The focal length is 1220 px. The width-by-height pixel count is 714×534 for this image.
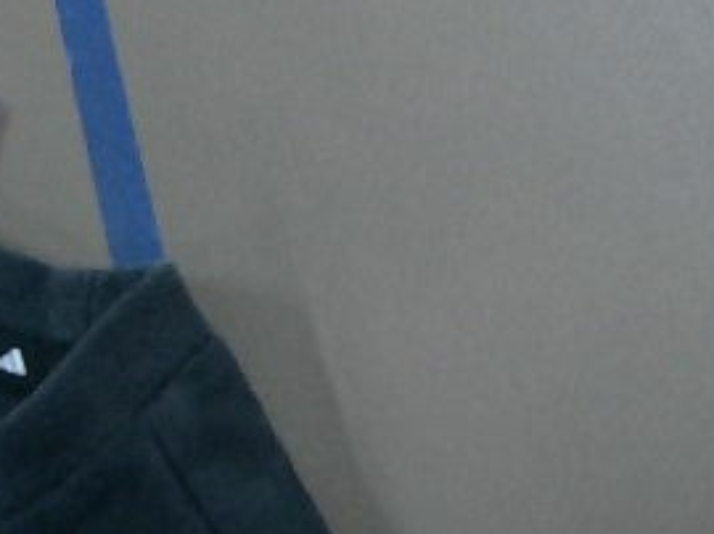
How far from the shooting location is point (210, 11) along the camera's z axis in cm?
23.8

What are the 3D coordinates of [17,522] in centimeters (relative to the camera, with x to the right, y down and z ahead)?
(-5.7, 4.3, 20.5)

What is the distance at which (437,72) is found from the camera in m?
0.22

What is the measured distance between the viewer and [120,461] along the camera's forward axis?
20.1 centimetres

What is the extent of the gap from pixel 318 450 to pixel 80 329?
47 millimetres

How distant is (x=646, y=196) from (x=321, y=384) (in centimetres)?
6.3

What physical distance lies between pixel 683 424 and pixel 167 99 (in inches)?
4.44

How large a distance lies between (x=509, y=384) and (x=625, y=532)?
30mm

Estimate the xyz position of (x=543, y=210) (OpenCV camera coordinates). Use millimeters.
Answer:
(32, -10, 207)

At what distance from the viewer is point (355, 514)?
0.20m

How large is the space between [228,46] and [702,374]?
0.11 m

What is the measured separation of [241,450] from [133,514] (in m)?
0.02

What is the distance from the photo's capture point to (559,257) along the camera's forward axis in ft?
0.67

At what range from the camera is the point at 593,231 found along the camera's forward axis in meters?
0.20

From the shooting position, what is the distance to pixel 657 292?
0.649 ft

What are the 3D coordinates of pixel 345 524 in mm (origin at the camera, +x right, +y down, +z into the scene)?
(-2, 43, 200)

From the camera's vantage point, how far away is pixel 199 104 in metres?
0.23

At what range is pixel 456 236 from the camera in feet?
0.69
